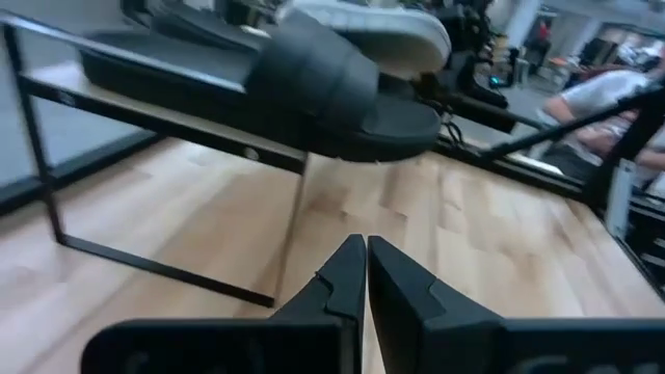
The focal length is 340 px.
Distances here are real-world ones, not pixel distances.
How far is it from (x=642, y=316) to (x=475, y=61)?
39.3 cm

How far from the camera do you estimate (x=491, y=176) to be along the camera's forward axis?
0.670m

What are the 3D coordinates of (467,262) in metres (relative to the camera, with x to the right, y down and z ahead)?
(0.164, 0.090, 0.419)

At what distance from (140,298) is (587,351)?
30.7 centimetres

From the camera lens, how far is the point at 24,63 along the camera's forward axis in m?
0.224

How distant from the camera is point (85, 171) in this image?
0.378 m

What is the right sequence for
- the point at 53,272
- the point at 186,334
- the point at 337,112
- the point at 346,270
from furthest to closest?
the point at 53,272, the point at 337,112, the point at 346,270, the point at 186,334

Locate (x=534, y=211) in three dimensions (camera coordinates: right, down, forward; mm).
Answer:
(349, 37, 586)

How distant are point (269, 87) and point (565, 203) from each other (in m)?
0.663

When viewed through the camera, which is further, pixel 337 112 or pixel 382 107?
pixel 382 107

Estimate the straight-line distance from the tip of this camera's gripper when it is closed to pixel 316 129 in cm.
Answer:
13.4

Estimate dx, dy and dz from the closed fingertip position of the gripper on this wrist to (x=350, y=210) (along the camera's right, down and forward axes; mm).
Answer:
(10, 8, 340)

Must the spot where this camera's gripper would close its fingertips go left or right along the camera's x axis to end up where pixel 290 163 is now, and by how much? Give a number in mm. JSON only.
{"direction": "left", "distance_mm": 41}

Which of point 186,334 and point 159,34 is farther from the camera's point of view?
point 159,34

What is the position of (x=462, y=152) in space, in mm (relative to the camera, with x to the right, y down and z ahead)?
(264, -79, 697)

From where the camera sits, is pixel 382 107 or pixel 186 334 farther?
pixel 382 107

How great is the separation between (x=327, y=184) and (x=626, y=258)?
1.594 ft

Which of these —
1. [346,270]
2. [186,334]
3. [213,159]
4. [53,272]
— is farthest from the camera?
[213,159]

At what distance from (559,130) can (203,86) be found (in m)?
0.678

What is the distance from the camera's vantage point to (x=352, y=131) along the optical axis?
0.752 ft

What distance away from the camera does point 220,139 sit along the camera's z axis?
225mm

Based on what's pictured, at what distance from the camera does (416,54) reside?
364 millimetres

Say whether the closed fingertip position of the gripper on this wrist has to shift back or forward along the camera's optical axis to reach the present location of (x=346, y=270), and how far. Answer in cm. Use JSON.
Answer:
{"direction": "back", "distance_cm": 3.2}

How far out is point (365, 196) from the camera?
1.599 ft

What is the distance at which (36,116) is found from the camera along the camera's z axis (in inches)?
9.01

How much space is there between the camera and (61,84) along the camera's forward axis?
0.223 meters

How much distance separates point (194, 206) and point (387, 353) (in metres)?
0.345
